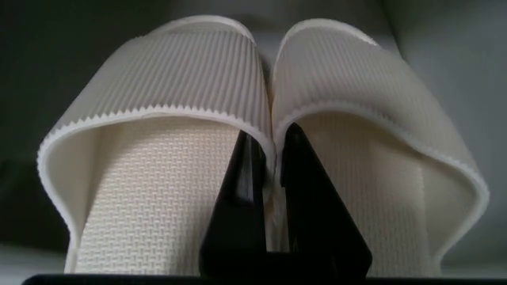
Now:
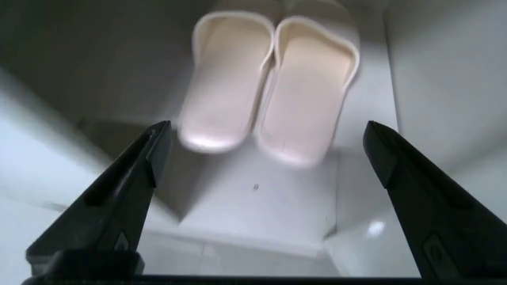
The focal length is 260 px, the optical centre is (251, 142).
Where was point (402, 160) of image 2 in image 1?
on the gripper
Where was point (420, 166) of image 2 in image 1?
on the gripper
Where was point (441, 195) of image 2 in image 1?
on the gripper
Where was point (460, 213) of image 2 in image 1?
on the gripper
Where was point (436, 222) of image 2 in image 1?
on the gripper
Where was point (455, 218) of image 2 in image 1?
on the gripper
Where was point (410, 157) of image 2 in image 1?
on the gripper
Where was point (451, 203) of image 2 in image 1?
on the gripper
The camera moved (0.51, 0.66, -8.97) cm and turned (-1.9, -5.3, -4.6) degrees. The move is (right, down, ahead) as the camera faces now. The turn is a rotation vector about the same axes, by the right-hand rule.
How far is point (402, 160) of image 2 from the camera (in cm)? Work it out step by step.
In image 1: it moves with the camera, so can't triangulate
Depth by eye ~ 9.5 cm
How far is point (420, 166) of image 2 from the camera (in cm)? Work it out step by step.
In image 1: it moves with the camera, so can't triangulate
Depth by eye ~ 9.0 cm
